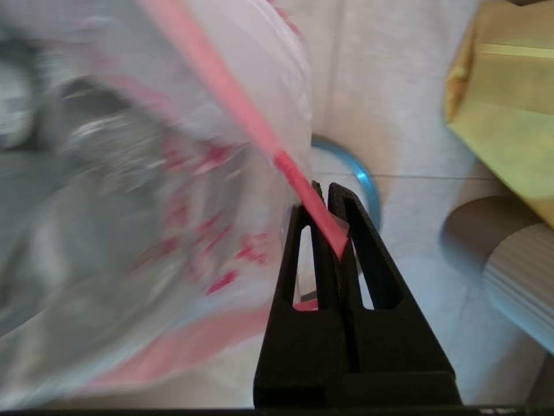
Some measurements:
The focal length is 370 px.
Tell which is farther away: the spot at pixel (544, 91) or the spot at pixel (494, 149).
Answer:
the spot at pixel (494, 149)
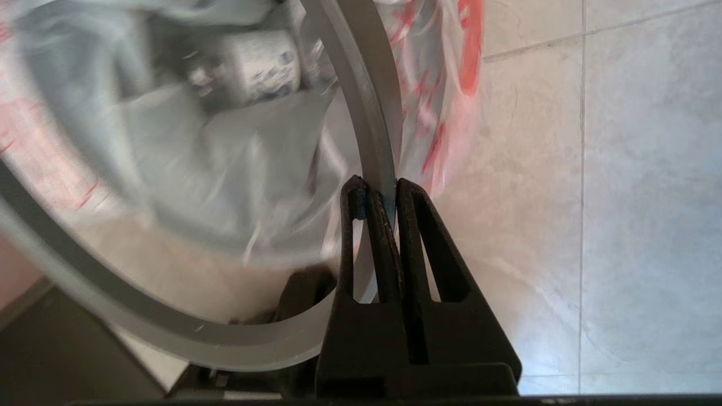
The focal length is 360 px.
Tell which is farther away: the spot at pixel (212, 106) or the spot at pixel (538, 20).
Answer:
the spot at pixel (538, 20)
